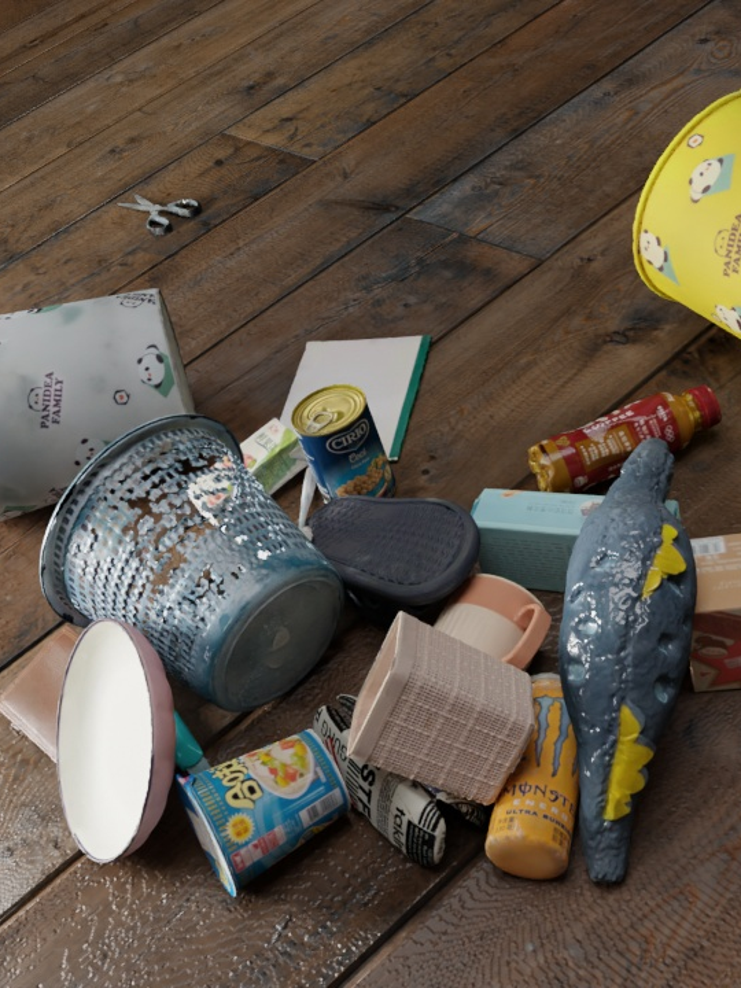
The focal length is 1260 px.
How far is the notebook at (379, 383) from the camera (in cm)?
137.0
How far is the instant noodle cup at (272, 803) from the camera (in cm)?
95.5
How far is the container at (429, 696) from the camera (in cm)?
90.5
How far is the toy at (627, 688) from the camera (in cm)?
90.6
